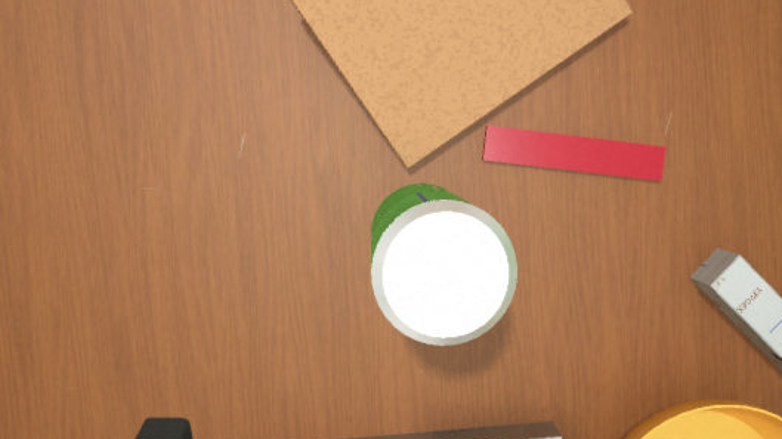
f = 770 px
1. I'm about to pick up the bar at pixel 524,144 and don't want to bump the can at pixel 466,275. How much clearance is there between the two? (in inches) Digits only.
0.9
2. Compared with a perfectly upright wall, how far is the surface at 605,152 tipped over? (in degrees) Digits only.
90
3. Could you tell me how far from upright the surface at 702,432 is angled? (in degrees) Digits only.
90
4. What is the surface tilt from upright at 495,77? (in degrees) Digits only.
78
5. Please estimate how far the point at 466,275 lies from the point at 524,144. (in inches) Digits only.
5.7
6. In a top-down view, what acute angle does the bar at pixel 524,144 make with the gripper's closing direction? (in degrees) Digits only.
7
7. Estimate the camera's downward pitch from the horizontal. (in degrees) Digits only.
84
